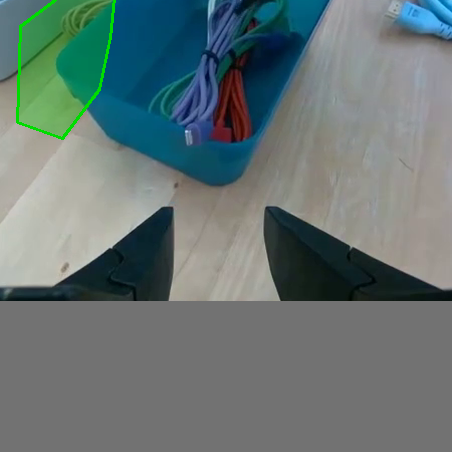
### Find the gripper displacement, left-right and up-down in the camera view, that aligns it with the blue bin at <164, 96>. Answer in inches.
Left 1.1 inches, up 0.7 inches

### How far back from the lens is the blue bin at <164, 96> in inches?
Roughly 9.5 inches

